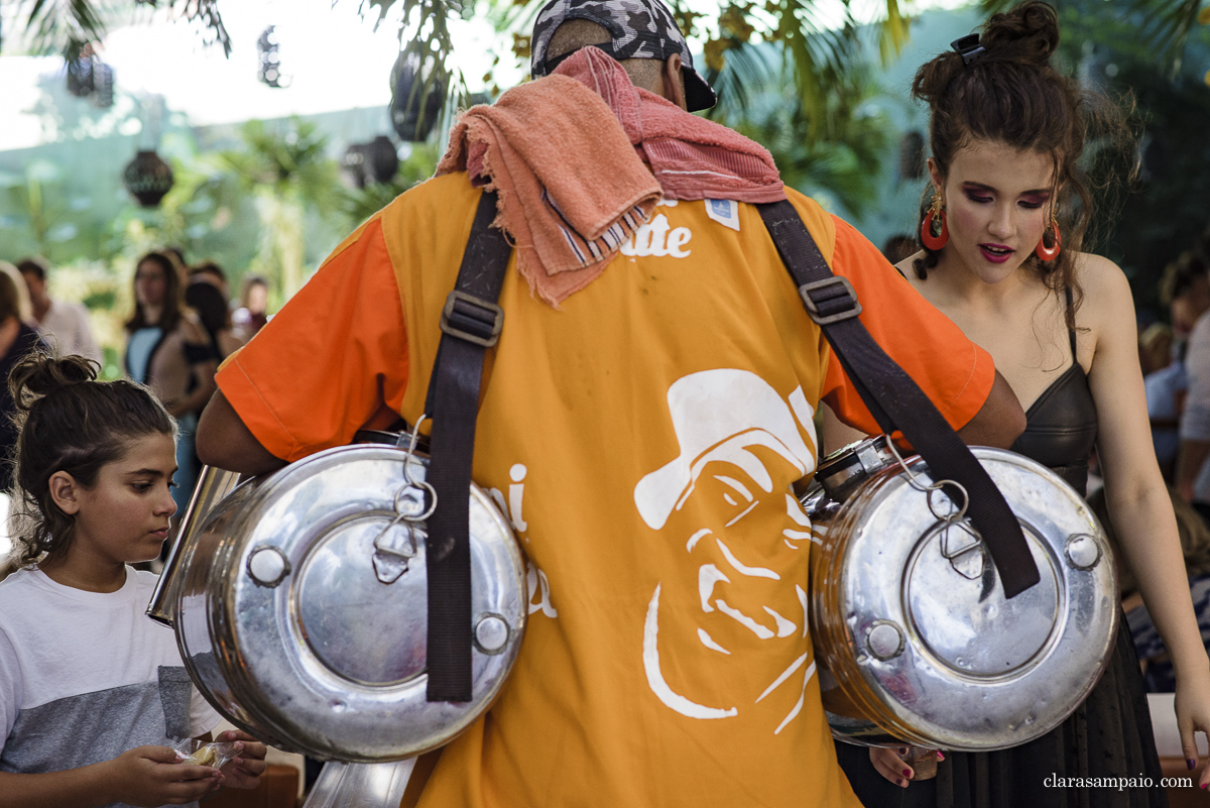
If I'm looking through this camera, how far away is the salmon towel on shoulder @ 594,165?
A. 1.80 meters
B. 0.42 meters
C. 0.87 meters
A

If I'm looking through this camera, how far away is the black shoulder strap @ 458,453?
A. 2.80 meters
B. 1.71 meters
B

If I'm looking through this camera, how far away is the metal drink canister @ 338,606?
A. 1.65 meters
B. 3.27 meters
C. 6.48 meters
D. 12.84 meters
A

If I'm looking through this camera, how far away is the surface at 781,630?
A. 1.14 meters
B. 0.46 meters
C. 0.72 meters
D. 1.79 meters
D

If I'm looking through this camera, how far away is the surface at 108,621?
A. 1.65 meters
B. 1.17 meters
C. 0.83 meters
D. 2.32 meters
D

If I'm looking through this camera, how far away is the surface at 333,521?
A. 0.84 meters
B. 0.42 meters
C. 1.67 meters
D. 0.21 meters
C

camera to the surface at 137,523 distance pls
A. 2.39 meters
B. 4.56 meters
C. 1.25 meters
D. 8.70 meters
A

